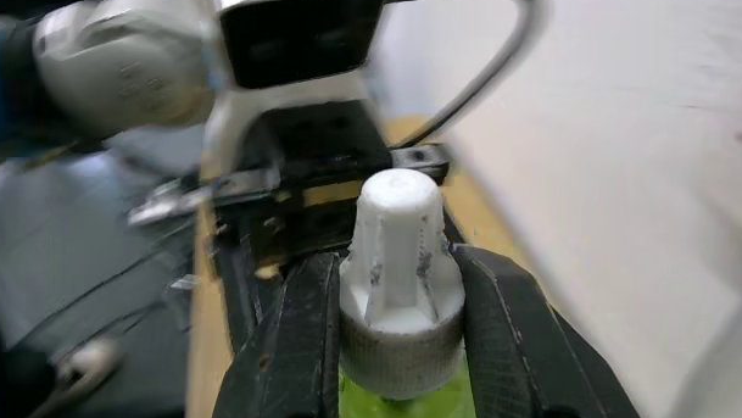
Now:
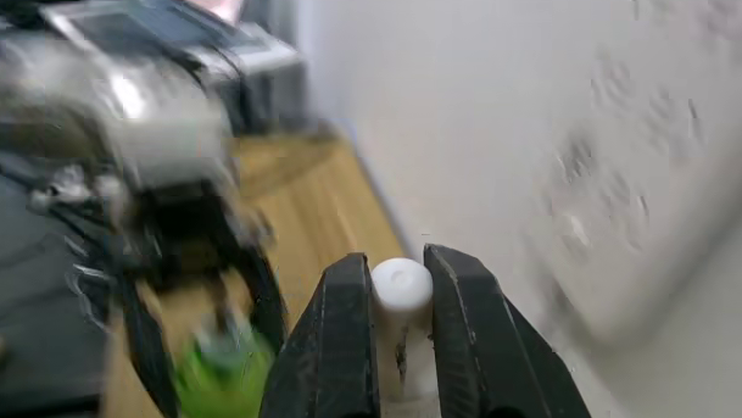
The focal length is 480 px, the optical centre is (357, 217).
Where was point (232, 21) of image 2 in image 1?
hidden
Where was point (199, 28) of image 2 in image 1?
hidden
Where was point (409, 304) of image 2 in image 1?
moved
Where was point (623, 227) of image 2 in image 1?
out of view
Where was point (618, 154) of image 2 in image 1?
out of view
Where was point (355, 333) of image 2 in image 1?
on the gripper
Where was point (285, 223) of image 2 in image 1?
hidden
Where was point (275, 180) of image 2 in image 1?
hidden
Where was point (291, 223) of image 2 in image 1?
hidden
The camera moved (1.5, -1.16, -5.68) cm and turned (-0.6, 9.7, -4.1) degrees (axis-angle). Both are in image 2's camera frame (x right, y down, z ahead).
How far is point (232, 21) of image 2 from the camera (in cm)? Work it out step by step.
In image 1: hidden, so can't triangulate
Depth ≈ 90.4 cm
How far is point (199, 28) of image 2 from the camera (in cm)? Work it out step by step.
In image 1: hidden, so can't triangulate
Depth ≈ 87.3 cm
